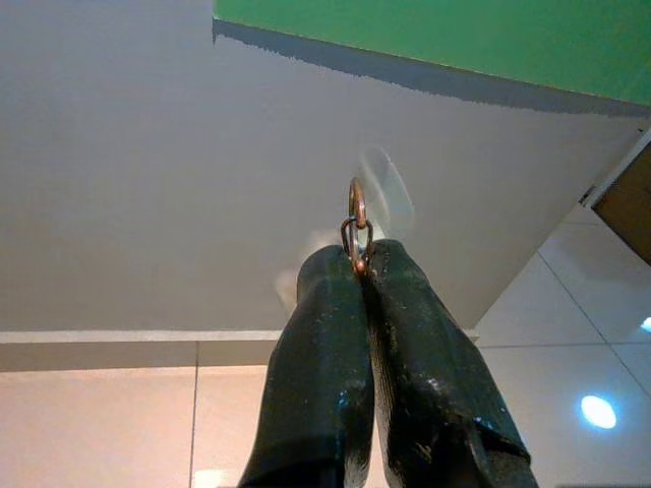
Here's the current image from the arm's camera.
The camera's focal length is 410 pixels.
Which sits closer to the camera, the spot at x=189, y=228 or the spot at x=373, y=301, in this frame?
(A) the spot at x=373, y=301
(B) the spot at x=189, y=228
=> (A)
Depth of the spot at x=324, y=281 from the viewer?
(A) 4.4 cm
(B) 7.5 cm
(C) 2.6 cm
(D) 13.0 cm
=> (B)
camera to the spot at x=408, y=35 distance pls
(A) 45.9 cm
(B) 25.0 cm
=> (A)
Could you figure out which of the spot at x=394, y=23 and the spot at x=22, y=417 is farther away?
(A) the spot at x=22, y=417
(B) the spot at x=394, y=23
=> (A)
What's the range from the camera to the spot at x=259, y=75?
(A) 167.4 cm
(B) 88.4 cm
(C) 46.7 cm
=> (C)
